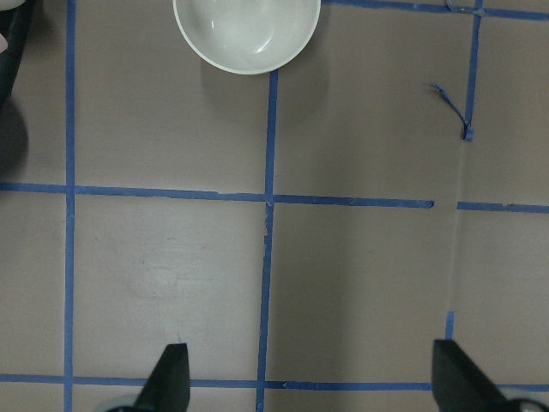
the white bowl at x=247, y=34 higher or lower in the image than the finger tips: higher
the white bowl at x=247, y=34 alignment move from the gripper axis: left by 4.9 cm and up by 22.3 cm
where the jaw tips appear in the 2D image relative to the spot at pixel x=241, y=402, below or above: above
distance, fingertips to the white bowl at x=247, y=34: 40.2 cm
